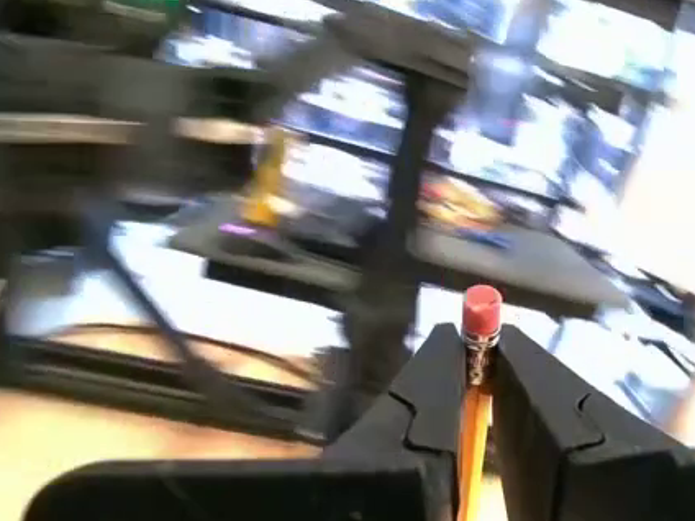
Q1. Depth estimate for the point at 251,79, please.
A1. around 9.5 in

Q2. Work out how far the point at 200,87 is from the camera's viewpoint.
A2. around 9.1 in

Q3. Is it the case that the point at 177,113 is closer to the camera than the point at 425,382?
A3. no

